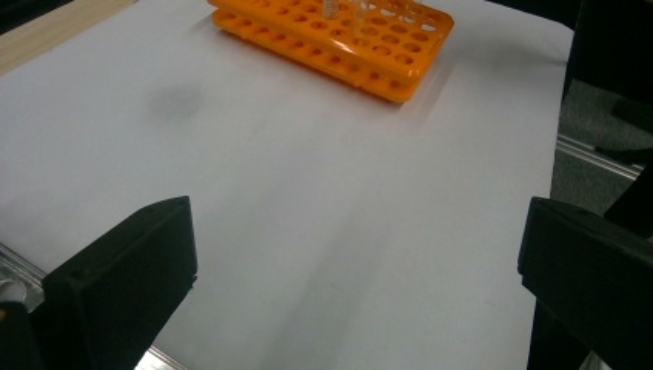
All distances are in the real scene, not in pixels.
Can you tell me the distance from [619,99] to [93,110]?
1812 mm

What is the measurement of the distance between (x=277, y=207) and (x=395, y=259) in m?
0.097

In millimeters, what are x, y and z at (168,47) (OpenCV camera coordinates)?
(-171, -150, 360)

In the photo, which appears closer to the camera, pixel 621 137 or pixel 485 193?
pixel 485 193

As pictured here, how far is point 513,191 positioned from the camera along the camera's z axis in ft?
0.956

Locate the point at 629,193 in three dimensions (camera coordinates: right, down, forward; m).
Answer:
(0.414, 0.011, 0.454)

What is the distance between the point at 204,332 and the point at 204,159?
0.138m

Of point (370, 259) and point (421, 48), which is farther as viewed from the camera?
point (421, 48)

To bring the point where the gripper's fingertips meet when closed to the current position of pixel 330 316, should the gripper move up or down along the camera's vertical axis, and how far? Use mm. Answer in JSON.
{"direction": "down", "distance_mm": 79}

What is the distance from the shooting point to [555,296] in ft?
0.251

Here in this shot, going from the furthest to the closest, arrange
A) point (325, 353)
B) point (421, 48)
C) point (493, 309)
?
point (421, 48), point (493, 309), point (325, 353)

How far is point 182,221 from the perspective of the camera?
81mm

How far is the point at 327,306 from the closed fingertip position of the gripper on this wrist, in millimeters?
133

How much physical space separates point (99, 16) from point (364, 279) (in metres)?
0.456

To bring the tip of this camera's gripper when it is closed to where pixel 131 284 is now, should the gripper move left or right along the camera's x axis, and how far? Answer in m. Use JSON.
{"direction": "left", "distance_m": 0.047}

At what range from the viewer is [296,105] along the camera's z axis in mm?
327

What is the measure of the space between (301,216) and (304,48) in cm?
18.7

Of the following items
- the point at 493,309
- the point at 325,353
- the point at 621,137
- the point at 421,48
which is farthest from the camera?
the point at 621,137

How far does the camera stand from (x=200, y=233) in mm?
244

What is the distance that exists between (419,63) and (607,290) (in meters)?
0.272

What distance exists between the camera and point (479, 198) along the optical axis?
0.934ft

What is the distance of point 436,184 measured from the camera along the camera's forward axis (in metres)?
0.289

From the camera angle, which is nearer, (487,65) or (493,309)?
(493,309)

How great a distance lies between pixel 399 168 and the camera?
0.295 meters

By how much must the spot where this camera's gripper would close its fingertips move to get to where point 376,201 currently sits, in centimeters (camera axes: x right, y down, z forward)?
(3.1, 0.5, 16.0)

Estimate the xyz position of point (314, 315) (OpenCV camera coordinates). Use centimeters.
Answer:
(-0.8, 8.5, 22.0)

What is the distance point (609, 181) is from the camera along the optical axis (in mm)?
1150
